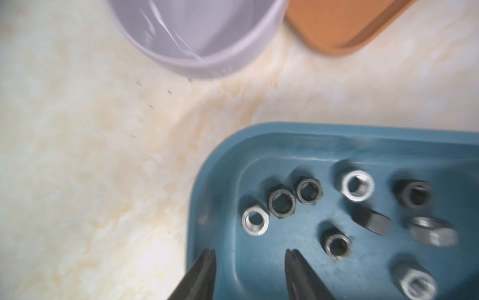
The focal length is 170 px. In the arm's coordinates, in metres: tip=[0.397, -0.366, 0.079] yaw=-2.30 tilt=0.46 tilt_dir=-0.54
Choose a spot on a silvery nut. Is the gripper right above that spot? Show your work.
Silvery nut: at (255, 221)
Spot straight below the gripper: (250, 218)
Gap right in the image ≈ 0.005 m
Gap up in the image ≈ -0.002 m
Image right, in the arm's axes = (cos(yaw), sin(yaw)) = (cos(-2.30), sin(-2.30)) = (-0.666, -0.746)
Image up, in the arm's axes = (-sin(yaw), cos(yaw)) = (0.746, -0.666)
Move = gap right × image right + gap up × image up = 0.005 × (-0.666, -0.746) + (-0.002) × (0.746, -0.666) = (-0.005, -0.002) m
Goal = tip + move = (0.397, -0.366) + (-0.005, -0.002) = (0.392, -0.368) m
Length of the move = √((-0.005)² + (-0.002)²) = 0.005 m
Lined up (within 0.02 m)? 0.005 < 0.02, so yes
